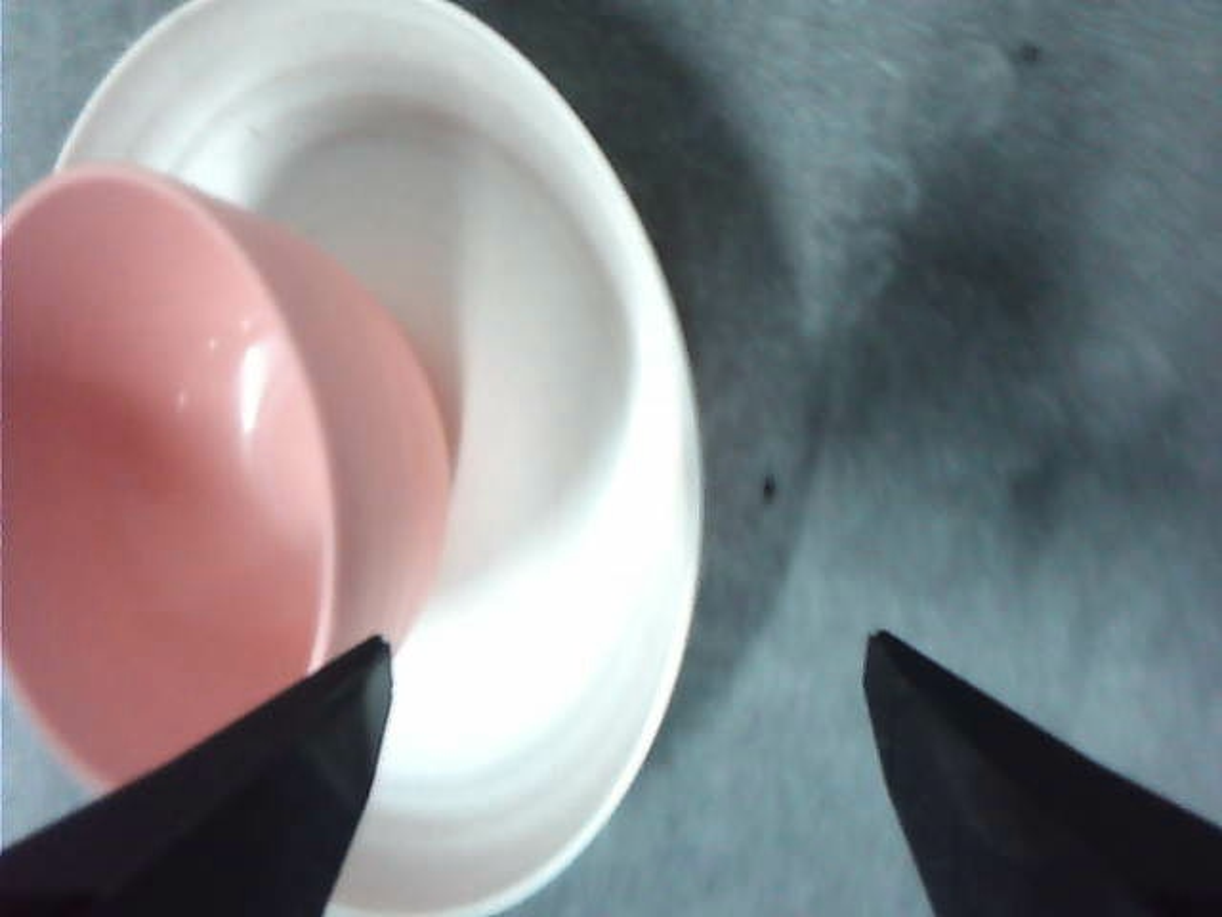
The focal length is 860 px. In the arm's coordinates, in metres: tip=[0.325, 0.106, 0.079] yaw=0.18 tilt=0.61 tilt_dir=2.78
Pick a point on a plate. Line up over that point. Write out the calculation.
Plate: pixel (379, 125)
Going straight down, the gripper lands at: (757, 598)
Offset right in the image: about -0.088 m
Offset up in the image: about 0.097 m
Image right, in the arm's axes = (cos(yaw), sin(yaw)) = (cos(0.18), sin(0.18)) = (0.984, 0.179)
Image up, in the arm's axes = (-sin(yaw), cos(yaw)) = (-0.179, 0.984)
Move = offset right * image right + offset up * image up = -0.088 * (0.984, 0.179) + 0.097 * (-0.179, 0.984) = (-0.104, 0.080) m
Goal = tip + move = (0.325, 0.106) + (-0.104, 0.080) = (0.221, 0.186) m
Length of the move = sqrt((-0.104)^2 + 0.080^2) = 0.131 m
Lined up already (within 0.02 m)? 0.131 >= 0.02, so no
